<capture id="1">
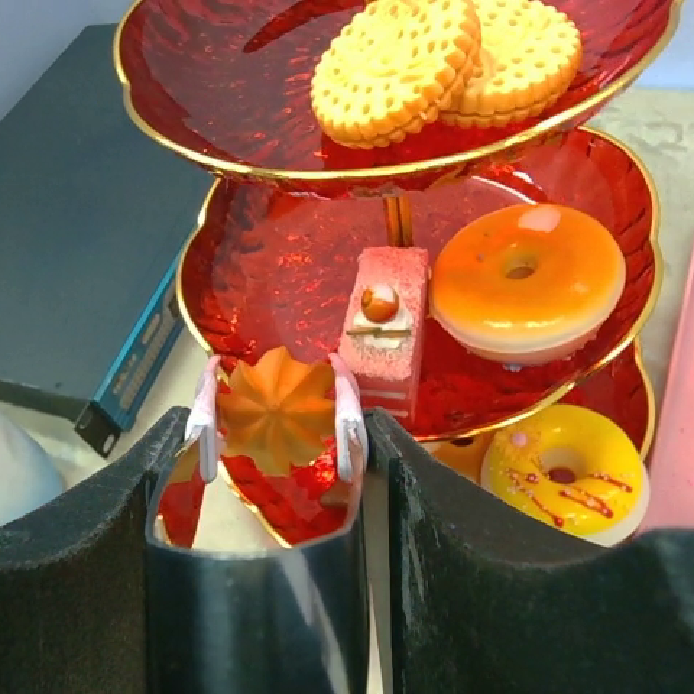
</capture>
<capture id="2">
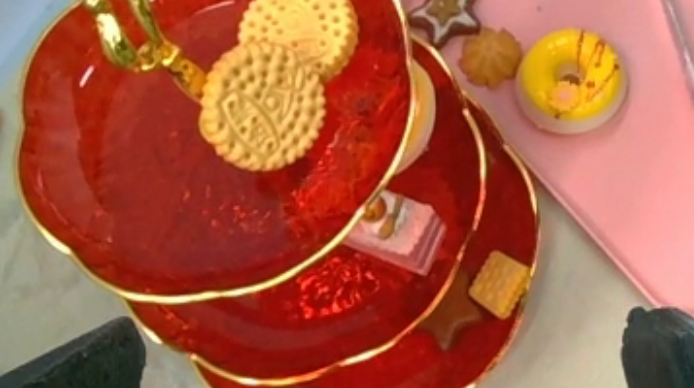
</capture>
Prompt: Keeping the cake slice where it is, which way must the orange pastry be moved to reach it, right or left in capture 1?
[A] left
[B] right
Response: B

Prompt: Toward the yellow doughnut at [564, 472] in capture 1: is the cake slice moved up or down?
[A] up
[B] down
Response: B

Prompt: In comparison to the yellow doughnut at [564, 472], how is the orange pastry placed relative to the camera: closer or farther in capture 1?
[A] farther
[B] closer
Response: B

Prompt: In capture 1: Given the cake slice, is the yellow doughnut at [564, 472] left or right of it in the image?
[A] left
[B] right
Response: B

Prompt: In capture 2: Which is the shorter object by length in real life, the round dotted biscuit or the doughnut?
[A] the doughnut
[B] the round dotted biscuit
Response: B

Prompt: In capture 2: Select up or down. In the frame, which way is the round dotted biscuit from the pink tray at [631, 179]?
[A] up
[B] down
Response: A

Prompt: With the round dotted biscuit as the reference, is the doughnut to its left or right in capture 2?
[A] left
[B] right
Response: B

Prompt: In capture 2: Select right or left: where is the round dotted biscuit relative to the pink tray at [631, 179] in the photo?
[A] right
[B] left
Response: B

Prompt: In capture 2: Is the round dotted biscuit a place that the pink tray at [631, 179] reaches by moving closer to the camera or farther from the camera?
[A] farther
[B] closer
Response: B

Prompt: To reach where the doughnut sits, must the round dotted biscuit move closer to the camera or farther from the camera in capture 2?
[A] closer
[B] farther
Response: B

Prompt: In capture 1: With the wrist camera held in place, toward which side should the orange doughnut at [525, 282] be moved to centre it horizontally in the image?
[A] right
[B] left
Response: B

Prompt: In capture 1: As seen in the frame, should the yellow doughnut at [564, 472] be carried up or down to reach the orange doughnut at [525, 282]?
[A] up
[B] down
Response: A

